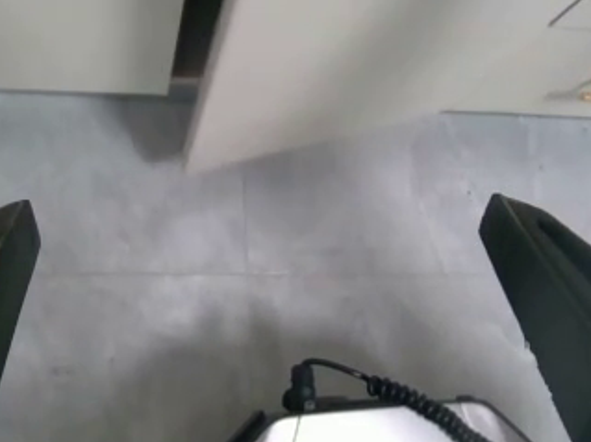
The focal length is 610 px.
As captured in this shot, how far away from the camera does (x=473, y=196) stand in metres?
1.018

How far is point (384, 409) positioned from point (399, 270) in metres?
0.352

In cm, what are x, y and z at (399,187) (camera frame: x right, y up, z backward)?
(16.2, 5.1, -98.2)

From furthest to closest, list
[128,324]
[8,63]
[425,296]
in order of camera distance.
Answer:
1. [425,296]
2. [128,324]
3. [8,63]

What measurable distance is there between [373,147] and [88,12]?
52.0 cm

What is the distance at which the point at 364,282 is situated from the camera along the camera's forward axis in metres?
0.920

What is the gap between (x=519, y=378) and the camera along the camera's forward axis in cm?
94.5

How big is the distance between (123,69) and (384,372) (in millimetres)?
557

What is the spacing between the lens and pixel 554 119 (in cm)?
111.4

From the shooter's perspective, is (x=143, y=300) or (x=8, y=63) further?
(x=143, y=300)

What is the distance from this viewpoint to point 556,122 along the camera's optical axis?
111.1 cm

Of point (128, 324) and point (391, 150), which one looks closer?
point (128, 324)

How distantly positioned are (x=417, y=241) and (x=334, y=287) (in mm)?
159

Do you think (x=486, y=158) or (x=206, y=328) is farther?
(x=486, y=158)

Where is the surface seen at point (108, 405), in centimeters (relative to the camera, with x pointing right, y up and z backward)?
(-25.0, -25.0, -77.2)

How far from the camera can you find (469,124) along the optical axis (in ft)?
3.466

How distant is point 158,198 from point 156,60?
223mm

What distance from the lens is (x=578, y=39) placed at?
77.7 cm

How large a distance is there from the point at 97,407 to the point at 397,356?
437mm

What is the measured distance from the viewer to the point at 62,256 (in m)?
0.806

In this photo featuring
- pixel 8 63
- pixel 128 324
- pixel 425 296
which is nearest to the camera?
pixel 8 63

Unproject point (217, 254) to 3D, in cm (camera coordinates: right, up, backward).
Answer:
(-11.4, -4.9, -86.9)

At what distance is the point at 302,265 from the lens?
0.901 metres
